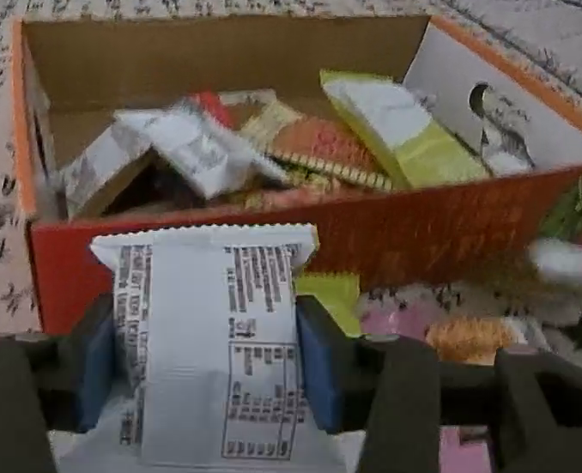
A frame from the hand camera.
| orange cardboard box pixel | (x=392, y=235) |
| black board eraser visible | No |
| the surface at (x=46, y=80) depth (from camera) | 401 mm |
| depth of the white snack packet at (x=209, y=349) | 126 mm |
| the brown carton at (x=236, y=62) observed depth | 448 mm |
